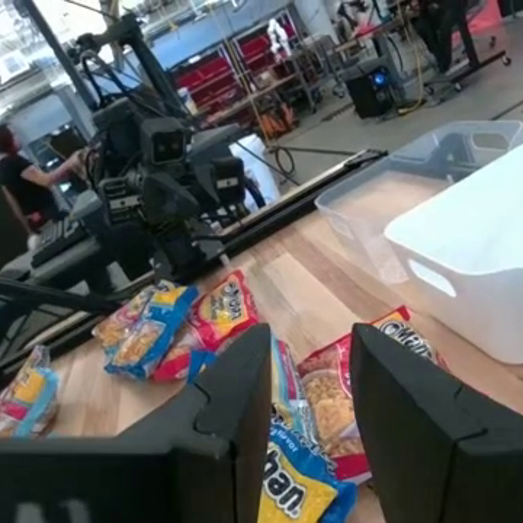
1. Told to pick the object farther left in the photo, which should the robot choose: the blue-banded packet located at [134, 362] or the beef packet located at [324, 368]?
the blue-banded packet
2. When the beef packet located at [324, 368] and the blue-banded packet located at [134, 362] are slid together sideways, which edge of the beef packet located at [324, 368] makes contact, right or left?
left
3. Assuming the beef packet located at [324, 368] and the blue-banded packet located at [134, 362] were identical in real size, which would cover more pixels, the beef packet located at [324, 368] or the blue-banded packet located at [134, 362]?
the beef packet
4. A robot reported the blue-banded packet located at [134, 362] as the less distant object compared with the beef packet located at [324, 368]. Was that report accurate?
no
